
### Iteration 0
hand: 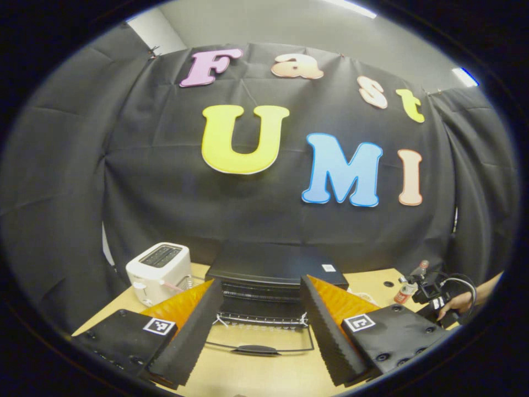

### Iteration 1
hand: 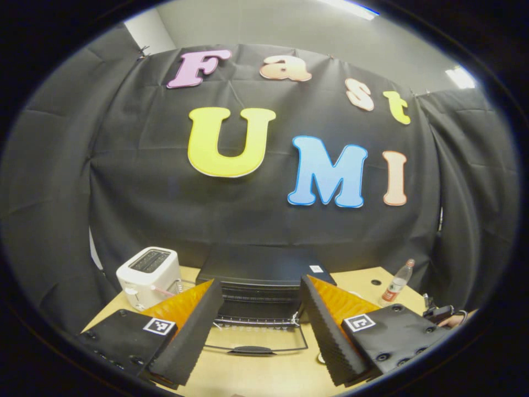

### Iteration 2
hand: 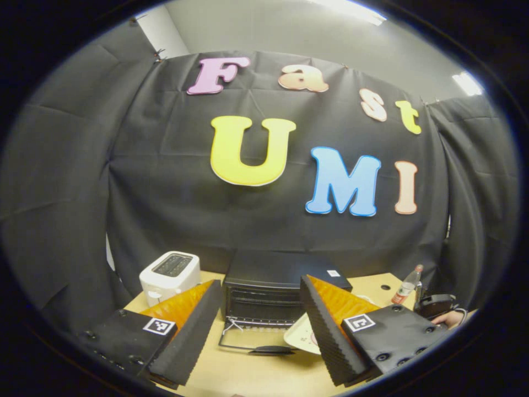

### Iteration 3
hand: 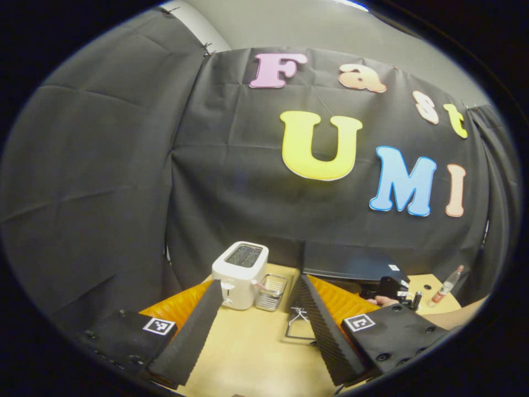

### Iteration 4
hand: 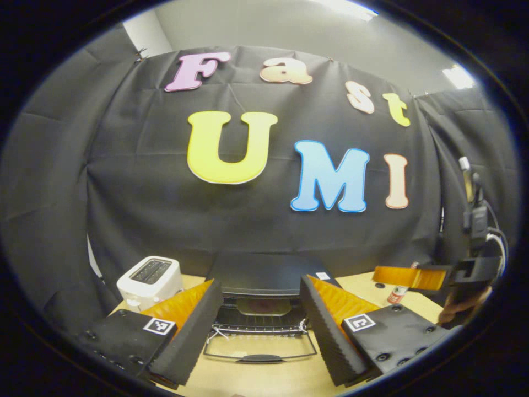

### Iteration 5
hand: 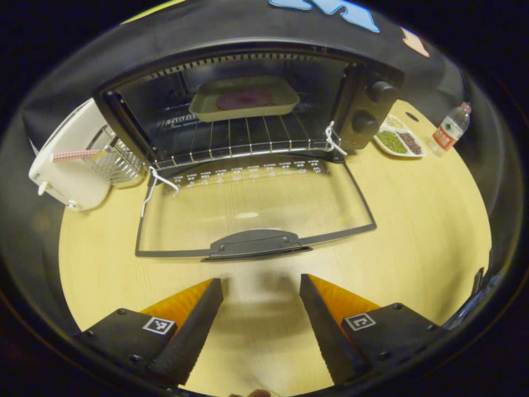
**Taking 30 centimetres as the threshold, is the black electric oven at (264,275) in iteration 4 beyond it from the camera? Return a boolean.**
true

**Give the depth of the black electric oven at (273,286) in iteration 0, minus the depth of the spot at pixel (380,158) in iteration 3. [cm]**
-26.7 centimetres

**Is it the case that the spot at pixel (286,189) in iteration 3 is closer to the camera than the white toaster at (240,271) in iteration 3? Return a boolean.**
false

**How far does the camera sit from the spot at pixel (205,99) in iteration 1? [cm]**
61.9 centimetres

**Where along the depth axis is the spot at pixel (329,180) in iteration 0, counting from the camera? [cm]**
65.5 centimetres

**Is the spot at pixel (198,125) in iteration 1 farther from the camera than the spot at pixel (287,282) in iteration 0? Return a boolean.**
true

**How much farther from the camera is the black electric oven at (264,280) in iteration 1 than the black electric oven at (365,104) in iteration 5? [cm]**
21.1 centimetres

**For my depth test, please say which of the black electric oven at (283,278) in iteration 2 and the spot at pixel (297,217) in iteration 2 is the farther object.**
the spot at pixel (297,217) in iteration 2

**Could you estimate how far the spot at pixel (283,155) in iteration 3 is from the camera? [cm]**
70.3 centimetres

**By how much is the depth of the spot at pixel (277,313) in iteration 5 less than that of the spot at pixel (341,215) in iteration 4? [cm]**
52.3 centimetres

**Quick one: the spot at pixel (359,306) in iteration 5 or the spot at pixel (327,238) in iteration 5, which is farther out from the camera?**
the spot at pixel (327,238) in iteration 5

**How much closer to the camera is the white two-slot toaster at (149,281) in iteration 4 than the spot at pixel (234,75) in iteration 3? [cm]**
38.2 centimetres

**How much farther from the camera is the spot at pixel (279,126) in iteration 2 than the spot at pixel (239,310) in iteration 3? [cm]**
25.4 centimetres

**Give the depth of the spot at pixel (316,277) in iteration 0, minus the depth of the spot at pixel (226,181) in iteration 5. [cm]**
13.1 centimetres

